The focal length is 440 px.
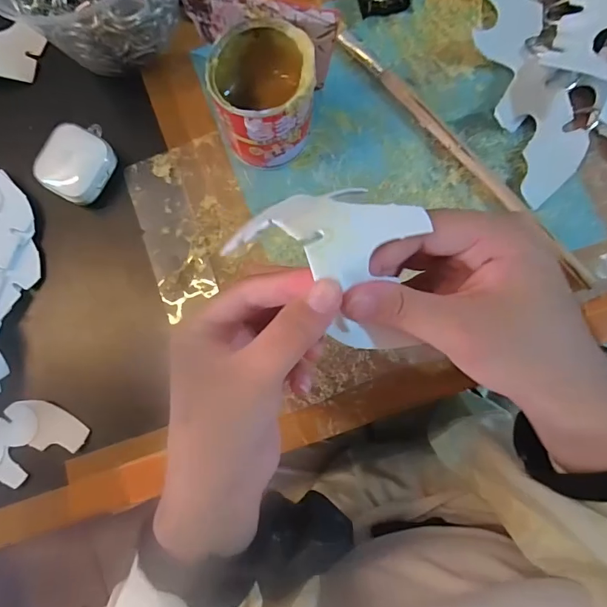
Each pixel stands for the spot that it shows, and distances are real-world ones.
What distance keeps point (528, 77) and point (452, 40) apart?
61 mm

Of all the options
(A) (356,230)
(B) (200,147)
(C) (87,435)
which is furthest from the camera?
(B) (200,147)

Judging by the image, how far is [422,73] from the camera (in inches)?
13.50

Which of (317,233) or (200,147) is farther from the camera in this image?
(200,147)

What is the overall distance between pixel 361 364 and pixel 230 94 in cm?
20.8

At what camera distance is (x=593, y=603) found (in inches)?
7.67

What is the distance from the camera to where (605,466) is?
22.9cm

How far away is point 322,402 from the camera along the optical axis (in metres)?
0.311

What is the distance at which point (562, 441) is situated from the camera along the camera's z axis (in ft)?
0.764

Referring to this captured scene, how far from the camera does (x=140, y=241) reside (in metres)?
0.331

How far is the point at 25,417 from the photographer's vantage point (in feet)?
1.010

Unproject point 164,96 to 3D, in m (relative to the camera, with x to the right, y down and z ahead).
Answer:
(-0.113, -0.165, 0.350)

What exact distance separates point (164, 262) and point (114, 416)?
4.84 inches

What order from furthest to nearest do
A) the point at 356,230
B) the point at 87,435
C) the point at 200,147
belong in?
the point at 200,147 → the point at 87,435 → the point at 356,230

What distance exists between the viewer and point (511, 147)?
33.6 cm

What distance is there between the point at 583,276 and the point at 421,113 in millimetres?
155

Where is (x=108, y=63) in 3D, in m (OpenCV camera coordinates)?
(-0.155, -0.188, 0.342)

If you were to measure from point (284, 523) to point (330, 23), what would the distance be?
0.290 m

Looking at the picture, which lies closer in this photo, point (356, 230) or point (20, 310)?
point (356, 230)

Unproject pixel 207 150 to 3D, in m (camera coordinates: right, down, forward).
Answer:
(-0.076, -0.118, 0.341)

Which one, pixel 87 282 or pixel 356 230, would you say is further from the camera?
pixel 87 282

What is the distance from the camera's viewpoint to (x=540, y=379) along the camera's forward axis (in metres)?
0.212

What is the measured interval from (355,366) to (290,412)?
0.056m
